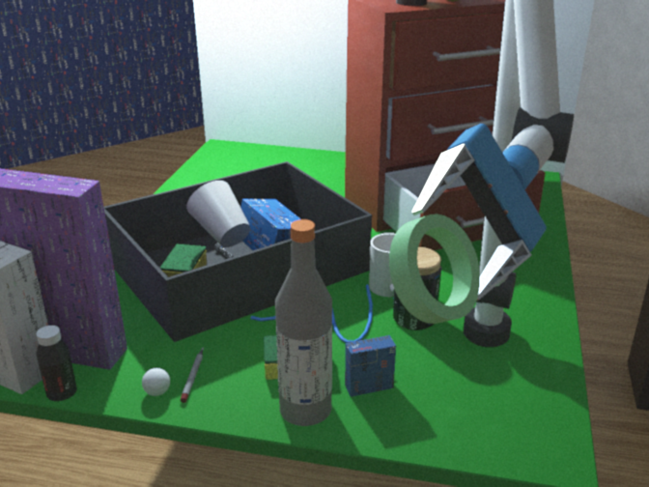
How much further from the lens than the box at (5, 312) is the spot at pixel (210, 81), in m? Approximately 0.88 m.
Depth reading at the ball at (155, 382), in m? The ball at (155, 382) sits about 1.06 m away.
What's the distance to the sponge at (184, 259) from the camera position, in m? The depth is 1.35 m.
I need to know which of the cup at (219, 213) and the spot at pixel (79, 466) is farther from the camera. The farther one is the spot at pixel (79, 466).
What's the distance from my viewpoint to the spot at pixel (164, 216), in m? That's 1.43 m.
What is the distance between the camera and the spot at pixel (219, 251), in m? That's 1.45 m.
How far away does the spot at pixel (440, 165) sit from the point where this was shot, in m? Somewhere near 0.74 m.
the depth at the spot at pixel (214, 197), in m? Depth: 1.31 m.
